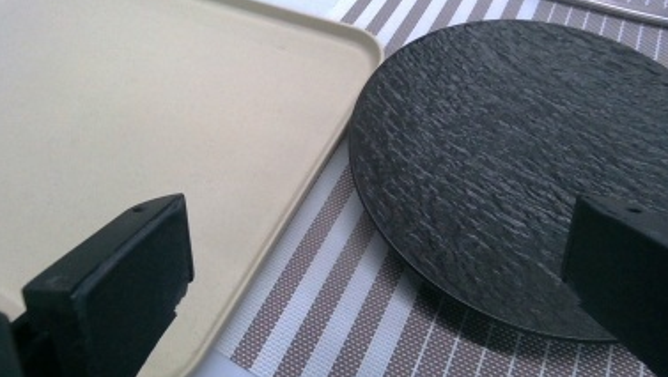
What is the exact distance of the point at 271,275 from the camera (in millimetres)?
206

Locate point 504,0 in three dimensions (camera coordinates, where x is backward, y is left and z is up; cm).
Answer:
(-31.1, -14.0, 15.5)

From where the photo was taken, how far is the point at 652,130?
0.221m

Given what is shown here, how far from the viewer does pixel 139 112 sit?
271 millimetres

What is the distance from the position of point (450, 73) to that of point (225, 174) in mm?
159

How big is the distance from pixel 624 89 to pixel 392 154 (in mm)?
155

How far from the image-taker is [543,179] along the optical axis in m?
0.214

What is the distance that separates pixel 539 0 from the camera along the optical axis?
12.12 inches

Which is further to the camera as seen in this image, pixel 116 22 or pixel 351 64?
pixel 116 22

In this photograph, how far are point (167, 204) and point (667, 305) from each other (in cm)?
9.9

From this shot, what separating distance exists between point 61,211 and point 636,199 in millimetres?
329

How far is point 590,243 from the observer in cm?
8.3

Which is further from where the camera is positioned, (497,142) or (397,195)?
(497,142)

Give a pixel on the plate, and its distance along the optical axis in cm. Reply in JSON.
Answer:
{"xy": [534, 149], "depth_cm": 22.4}

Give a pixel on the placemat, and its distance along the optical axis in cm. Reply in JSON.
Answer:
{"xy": [337, 310], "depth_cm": 19.5}

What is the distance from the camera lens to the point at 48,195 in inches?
9.40

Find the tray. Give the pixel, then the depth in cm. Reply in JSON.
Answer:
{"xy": [144, 105], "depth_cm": 27.3}

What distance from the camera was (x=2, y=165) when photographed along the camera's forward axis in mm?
253

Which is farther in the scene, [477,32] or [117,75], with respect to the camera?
[117,75]

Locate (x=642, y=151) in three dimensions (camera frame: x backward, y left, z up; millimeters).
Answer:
(-216, -177, 21)
